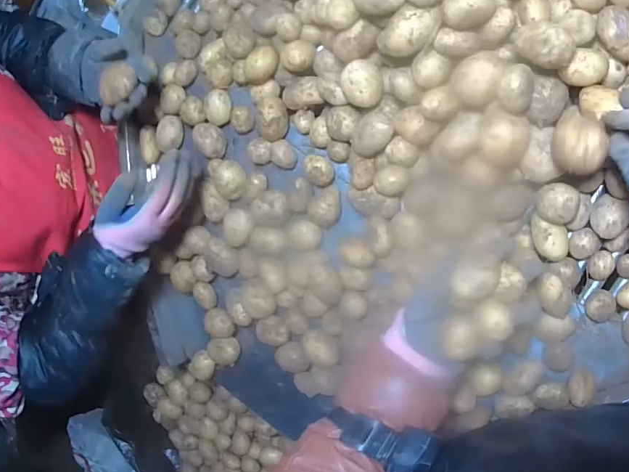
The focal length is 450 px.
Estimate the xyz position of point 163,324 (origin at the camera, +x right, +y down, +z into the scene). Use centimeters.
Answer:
(-26.6, 15.1, 72.4)

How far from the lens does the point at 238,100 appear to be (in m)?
0.62

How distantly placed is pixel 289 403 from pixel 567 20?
0.63 m

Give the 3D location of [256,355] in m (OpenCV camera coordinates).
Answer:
(-0.098, 0.181, 0.671)

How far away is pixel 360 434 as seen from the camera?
392mm

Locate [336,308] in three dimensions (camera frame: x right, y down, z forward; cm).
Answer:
(2.6, 9.4, 58.7)

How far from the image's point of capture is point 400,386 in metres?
0.41

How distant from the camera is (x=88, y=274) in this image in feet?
1.60

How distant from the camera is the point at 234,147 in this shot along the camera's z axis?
0.64m

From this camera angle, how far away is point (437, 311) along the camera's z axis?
0.40m

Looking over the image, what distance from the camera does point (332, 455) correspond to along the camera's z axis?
1.252 ft

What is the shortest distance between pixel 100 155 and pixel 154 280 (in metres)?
0.21

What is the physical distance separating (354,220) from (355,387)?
222 mm

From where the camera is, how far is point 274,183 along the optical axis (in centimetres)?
62.1

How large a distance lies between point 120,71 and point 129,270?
24.1cm

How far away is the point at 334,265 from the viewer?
23.01 inches

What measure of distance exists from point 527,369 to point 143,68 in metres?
0.62
